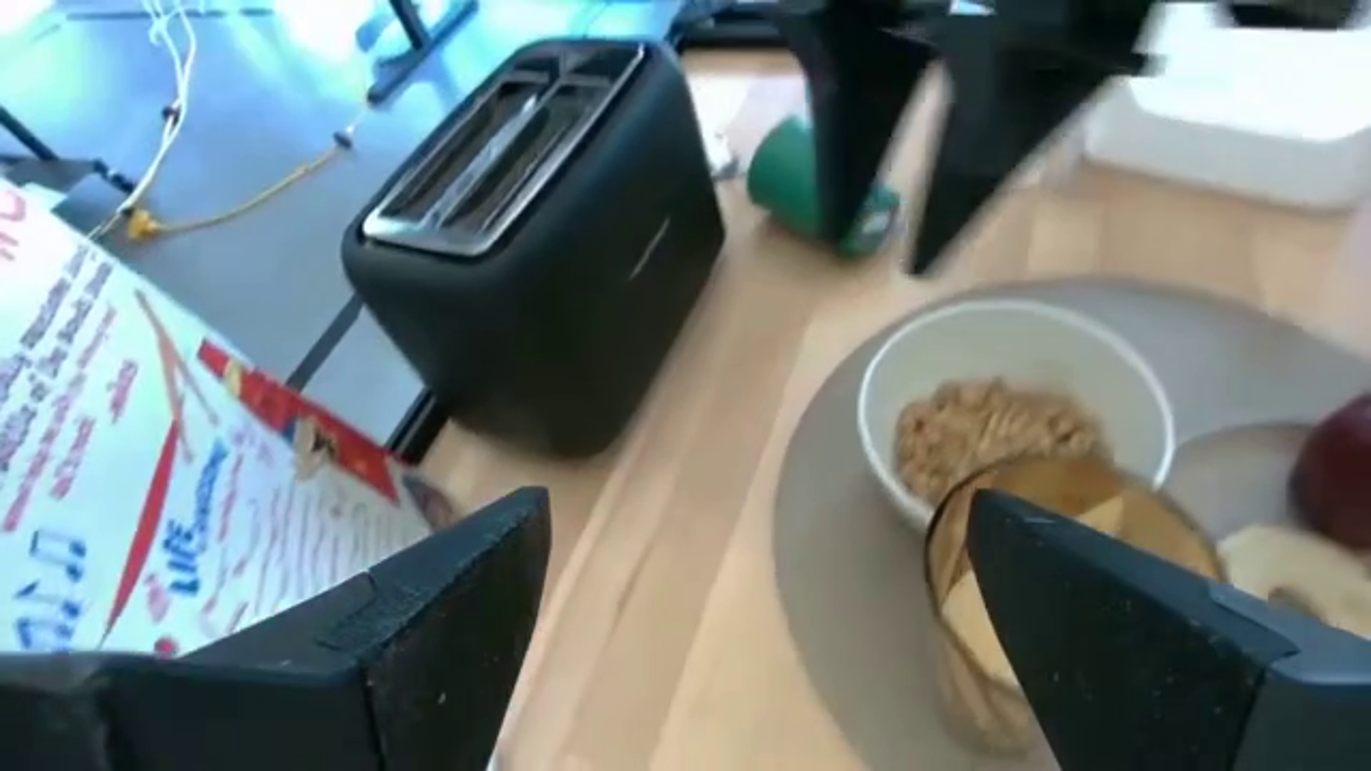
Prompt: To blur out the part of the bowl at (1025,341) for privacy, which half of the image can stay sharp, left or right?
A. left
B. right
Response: A. left

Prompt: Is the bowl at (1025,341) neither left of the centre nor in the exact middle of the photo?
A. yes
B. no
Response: A. yes

